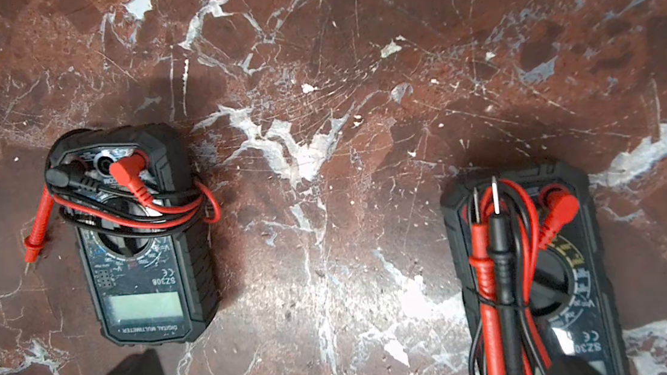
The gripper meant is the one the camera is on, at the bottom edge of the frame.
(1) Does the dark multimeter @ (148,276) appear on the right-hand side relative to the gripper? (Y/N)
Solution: N
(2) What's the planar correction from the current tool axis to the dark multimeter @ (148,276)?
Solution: left: 114 mm; down: 77 mm
